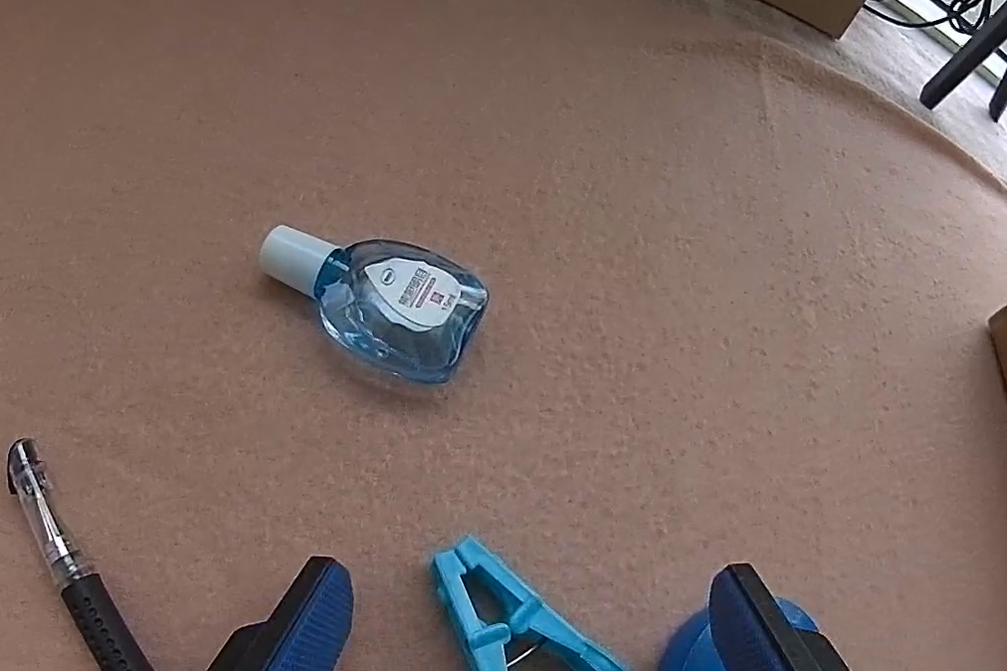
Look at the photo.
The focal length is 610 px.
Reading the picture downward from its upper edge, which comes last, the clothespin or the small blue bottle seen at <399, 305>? The clothespin
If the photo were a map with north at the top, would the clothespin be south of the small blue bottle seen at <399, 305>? Yes
